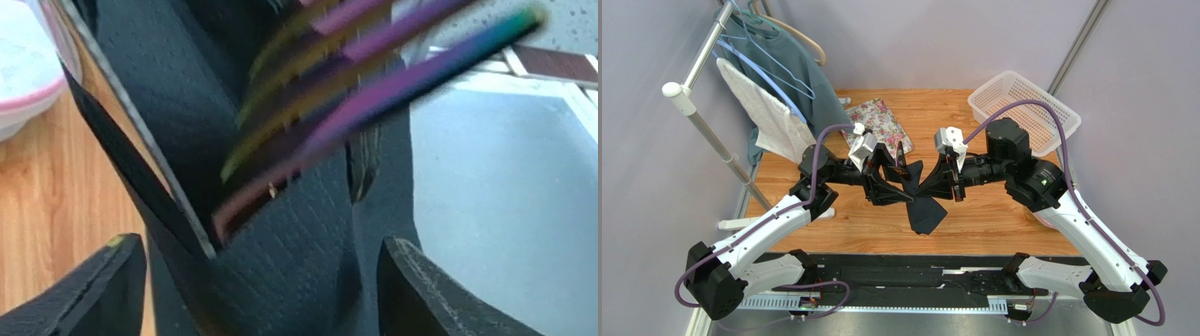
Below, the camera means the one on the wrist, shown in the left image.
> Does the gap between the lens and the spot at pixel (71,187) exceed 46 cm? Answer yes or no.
Yes.
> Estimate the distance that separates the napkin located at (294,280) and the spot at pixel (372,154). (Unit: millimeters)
About 31 mm.
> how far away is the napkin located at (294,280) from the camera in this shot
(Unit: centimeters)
About 12.6 cm.
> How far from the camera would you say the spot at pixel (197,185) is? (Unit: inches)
About 4.3 in.
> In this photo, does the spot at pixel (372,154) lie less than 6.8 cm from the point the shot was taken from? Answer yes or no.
No.
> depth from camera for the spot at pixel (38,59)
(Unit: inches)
About 23.8 in.
